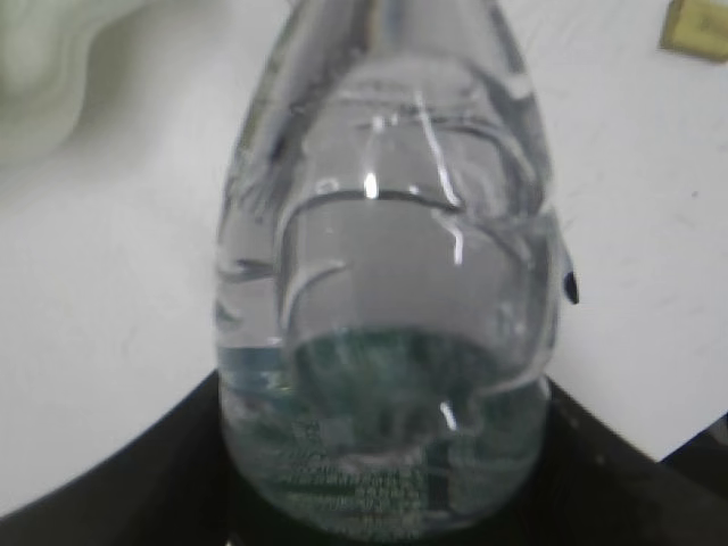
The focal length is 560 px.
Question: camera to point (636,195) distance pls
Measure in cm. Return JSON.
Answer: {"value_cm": 26.6}

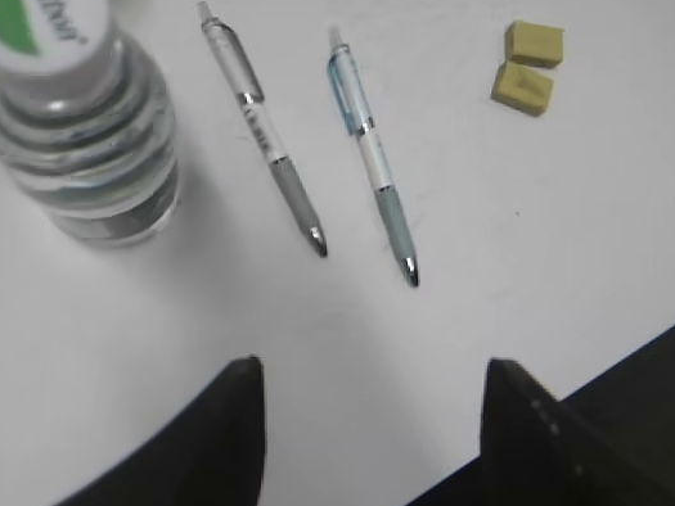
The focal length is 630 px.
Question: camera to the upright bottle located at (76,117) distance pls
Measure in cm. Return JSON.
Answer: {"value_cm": 17.0}

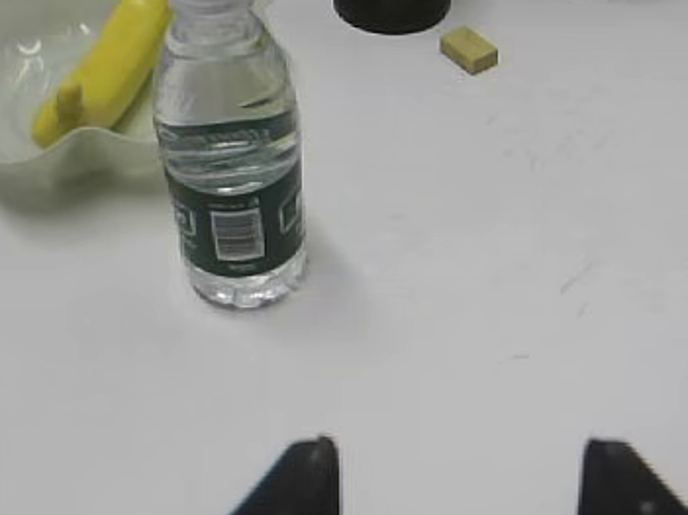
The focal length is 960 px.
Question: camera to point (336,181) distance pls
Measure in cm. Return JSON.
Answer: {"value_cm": 51.9}

